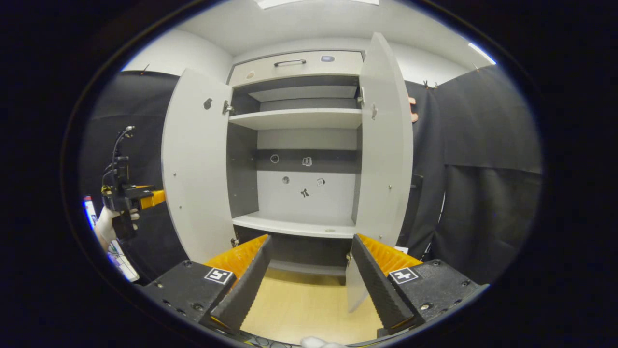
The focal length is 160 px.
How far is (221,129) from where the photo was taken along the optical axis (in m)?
0.479

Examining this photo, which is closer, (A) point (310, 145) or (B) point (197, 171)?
(B) point (197, 171)

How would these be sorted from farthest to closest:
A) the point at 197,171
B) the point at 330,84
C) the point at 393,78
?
the point at 330,84 → the point at 197,171 → the point at 393,78

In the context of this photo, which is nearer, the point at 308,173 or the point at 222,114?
the point at 222,114

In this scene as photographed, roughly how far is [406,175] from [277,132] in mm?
738

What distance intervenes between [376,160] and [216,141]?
1.685 ft

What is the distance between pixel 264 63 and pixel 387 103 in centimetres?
52.0

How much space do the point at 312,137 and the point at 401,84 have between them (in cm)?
64.0

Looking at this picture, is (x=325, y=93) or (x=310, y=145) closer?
(x=325, y=93)

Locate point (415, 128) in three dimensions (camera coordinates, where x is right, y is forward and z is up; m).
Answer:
(0.745, 0.859, 0.395)

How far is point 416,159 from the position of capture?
88.7 centimetres

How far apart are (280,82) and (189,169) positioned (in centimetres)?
47.3

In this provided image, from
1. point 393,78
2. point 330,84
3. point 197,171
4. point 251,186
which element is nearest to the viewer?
point 393,78

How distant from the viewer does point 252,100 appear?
651 millimetres

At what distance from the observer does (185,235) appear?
12.79 inches

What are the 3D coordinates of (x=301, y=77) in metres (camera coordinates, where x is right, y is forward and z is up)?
(-0.032, 0.443, 0.402)

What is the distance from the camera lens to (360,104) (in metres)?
0.463

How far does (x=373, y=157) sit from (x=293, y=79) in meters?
0.430

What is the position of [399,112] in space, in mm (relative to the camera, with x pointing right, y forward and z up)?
(130, 181, 108)

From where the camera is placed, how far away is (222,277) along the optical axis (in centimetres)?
6.1

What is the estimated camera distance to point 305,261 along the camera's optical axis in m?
0.676

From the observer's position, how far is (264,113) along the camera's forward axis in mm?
471

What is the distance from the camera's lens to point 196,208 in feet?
1.280
